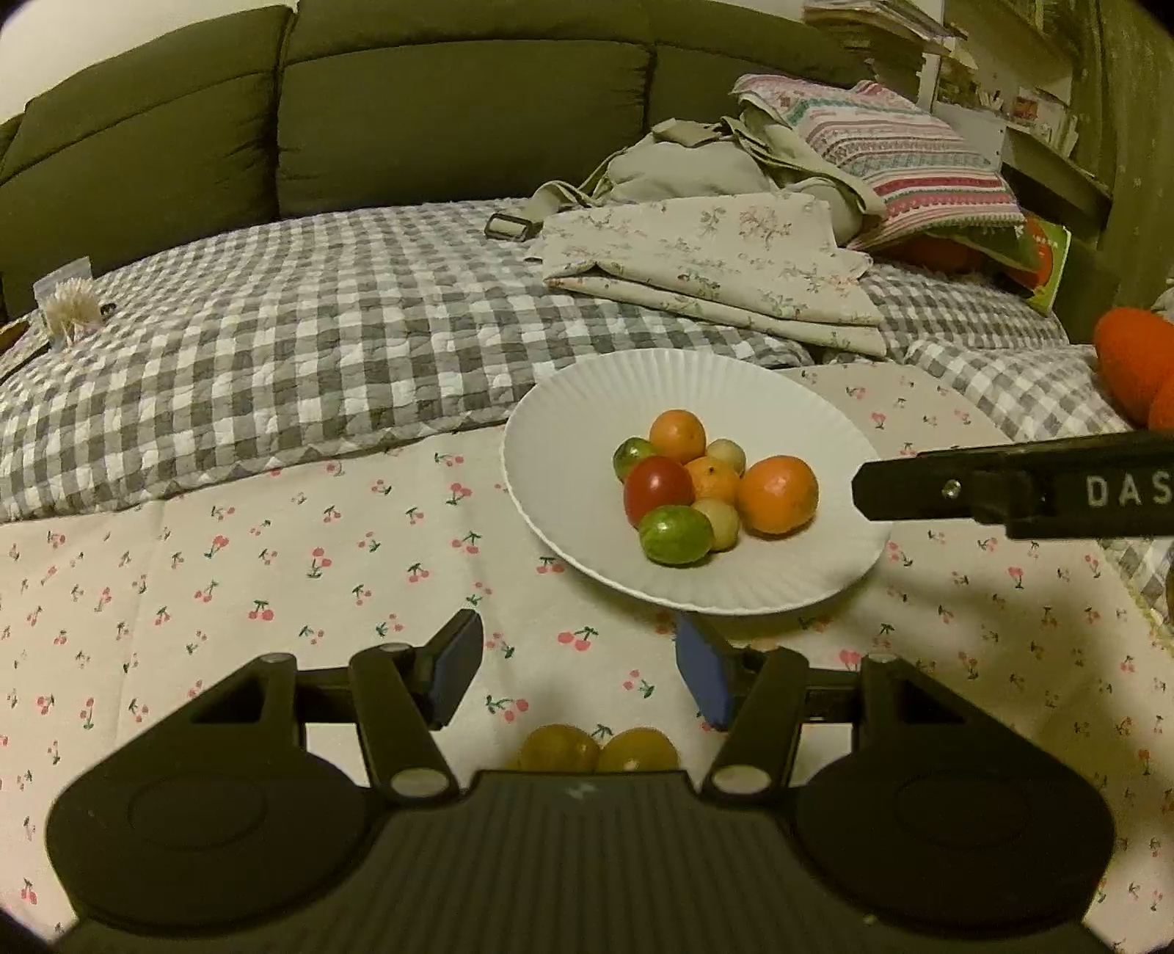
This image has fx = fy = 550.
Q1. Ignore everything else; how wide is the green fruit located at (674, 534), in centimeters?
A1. Roughly 3.4 cm.

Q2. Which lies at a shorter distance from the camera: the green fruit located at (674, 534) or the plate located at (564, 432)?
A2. The green fruit, I think.

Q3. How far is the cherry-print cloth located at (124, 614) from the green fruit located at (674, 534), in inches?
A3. About 12.0 in apart.

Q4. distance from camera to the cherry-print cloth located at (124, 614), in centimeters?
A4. Estimated at 22.4 cm.

